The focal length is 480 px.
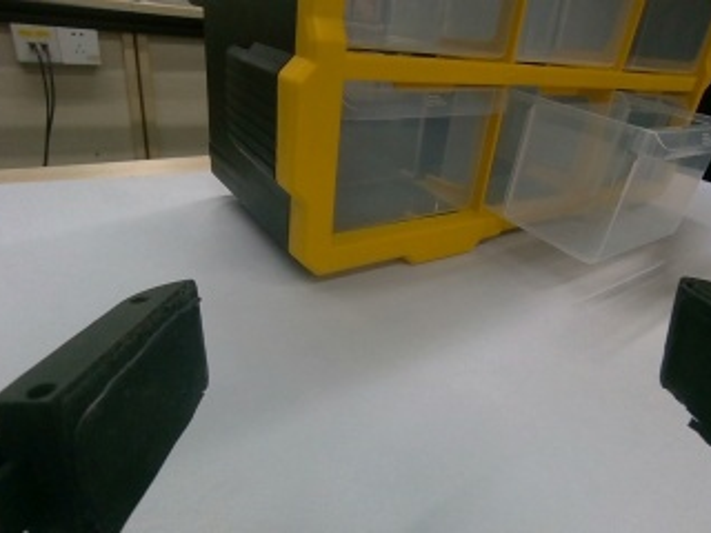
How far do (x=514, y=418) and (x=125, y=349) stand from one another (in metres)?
0.168

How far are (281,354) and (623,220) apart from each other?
0.205 meters

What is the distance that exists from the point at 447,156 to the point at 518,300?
0.325 ft

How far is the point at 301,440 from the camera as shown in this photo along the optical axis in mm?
177

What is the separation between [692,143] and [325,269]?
21.2 cm

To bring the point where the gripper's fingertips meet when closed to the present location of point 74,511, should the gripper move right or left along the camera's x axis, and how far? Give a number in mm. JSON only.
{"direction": "left", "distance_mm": 50}

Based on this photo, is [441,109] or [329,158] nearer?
[329,158]

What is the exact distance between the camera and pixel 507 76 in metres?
0.280

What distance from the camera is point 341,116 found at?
0.757ft

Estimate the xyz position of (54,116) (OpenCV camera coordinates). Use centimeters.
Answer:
(-69.7, -34.8, 115.6)

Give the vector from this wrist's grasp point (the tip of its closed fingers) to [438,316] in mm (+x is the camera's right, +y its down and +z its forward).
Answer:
(28, 19, 144)

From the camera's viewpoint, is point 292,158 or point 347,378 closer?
point 347,378

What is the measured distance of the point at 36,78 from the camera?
1.107m

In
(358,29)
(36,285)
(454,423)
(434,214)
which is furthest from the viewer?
(434,214)

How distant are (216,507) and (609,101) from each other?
0.367 m

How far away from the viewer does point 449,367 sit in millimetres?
221

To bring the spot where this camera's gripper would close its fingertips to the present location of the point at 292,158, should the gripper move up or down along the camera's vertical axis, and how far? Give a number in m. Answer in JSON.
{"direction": "up", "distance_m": 0.058}

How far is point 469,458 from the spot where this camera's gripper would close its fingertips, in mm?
93

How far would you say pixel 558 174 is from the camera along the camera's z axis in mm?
279

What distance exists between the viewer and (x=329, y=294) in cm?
26.7

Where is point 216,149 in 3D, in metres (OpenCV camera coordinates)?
(-0.097, -0.082, 0.343)

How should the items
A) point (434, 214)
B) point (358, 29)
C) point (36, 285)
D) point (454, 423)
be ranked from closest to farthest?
point (454, 423) < point (358, 29) < point (36, 285) < point (434, 214)

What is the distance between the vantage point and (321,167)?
0.772 ft

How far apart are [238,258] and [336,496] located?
0.168 metres

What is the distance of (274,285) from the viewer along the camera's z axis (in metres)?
0.271

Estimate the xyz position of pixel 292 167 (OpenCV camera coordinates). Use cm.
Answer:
(-3.0, -4.7, 23.1)
